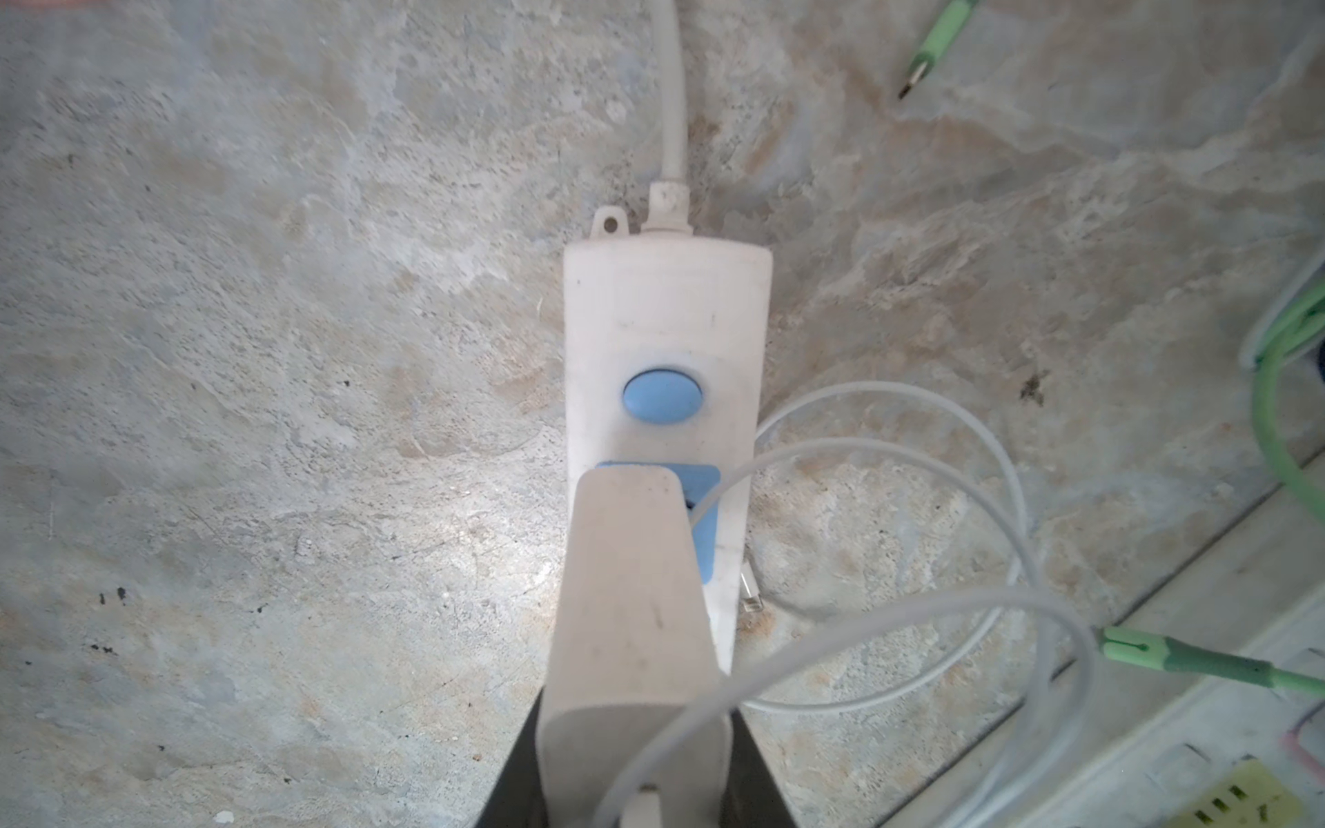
<question>Please report the distance between the lens and the oval blue switch.</question>
<answer>0.115 metres.</answer>
<question>If I'm looking through this camera, how far away is the white power strip near (x=1170, y=728)?</question>
<answer>0.146 metres.</answer>
<question>How far is the oval blue switch near (x=660, y=398) to the white power strip near (x=1170, y=728)?</question>
<answer>0.190 metres.</answer>
<question>How long is it, the oval blue switch?</question>
<answer>0.020 metres.</answer>
